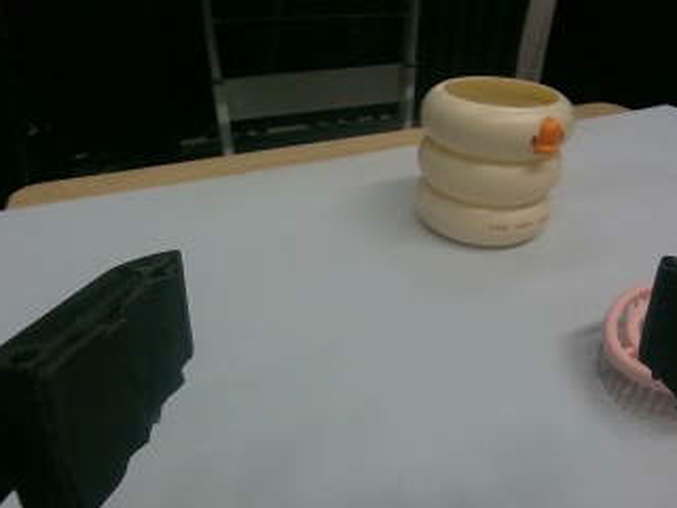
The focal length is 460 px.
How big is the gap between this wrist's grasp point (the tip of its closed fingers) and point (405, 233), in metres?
0.231

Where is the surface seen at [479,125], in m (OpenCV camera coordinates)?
(0.087, -0.079, 0.277)

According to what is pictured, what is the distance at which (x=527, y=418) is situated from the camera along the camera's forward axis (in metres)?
0.206

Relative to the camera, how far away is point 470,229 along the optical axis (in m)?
0.313

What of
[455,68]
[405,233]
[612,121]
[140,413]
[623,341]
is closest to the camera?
[140,413]

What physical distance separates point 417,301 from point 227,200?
0.195m

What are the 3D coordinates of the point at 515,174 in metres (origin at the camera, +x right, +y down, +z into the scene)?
(0.114, -0.051, 0.287)

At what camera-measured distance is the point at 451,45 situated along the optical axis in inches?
89.57

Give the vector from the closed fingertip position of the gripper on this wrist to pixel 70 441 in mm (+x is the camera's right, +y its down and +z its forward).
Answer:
(-52, 16, -52)

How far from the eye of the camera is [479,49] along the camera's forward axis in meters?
2.329

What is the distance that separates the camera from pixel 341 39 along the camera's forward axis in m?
1.882

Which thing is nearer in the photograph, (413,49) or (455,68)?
(413,49)

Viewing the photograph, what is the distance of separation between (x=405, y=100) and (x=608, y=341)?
174.7cm

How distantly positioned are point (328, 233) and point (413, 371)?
0.140 metres

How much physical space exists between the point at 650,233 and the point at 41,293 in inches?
16.73

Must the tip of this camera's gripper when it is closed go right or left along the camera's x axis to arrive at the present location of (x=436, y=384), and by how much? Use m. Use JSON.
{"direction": "right", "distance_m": 0.031}

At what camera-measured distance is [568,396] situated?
21.5cm

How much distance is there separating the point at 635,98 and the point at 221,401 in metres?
1.487

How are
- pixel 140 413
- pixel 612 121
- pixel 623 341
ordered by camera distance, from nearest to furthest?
pixel 140 413 → pixel 623 341 → pixel 612 121

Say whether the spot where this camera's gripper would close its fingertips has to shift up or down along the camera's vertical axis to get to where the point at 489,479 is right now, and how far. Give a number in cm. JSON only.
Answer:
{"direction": "down", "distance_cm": 8.5}

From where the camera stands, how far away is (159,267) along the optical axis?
0.082m

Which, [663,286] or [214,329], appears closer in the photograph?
[663,286]

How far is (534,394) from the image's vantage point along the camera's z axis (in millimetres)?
216

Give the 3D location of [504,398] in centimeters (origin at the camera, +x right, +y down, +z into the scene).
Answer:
(8.0, 7.0, 21.5)

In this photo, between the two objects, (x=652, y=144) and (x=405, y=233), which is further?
(x=652, y=144)

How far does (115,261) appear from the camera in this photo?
316mm

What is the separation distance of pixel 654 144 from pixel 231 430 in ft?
1.740
